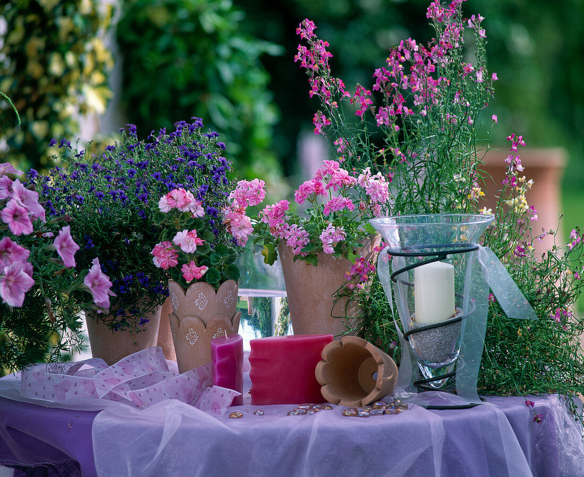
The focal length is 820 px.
What's the camera depth reading for the small pink candle at pixel <286, 368> in m?
Answer:
1.3 m
Does the black metal spiral candle holder measure wider than 0.06 m across?
Answer:
Yes
If you measured the longest edge of the black metal spiral candle holder and of the terracotta pot with pink geranium at pixel <326, 244>, which would be greater?
Answer:
The terracotta pot with pink geranium
